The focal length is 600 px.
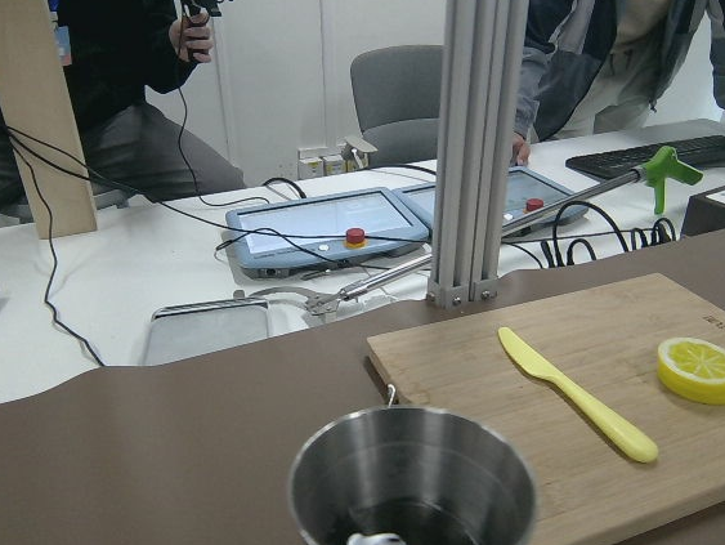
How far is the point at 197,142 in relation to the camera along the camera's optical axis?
1346mm

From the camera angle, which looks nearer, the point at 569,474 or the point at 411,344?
the point at 569,474

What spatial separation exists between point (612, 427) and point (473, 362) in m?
0.12

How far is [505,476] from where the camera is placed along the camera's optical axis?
0.26 metres

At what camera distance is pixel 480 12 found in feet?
1.56

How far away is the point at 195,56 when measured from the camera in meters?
1.18

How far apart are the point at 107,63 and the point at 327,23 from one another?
123.5 centimetres

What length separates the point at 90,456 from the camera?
1.413 ft

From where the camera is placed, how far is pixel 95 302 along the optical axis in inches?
32.61

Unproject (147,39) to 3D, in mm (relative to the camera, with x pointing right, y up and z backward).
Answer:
(-466, 505, -1294)

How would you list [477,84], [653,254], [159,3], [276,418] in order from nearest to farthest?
[276,418]
[477,84]
[653,254]
[159,3]

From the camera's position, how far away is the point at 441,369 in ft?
1.60

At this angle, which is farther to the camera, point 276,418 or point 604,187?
point 604,187

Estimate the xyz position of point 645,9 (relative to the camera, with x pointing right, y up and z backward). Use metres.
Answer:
(0.713, 0.662, -1.510)

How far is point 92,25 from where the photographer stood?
4.119ft

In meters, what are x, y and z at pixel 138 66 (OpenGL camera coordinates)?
(-0.491, 0.452, -1.311)

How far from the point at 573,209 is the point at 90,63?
3.336 feet

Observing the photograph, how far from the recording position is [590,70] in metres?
1.59

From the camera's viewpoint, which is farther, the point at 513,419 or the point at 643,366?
the point at 643,366

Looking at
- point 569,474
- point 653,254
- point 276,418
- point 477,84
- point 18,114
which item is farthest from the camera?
point 18,114

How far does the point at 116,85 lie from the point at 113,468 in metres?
1.09

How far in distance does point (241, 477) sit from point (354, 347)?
16.9 cm

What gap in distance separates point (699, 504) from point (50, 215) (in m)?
0.99
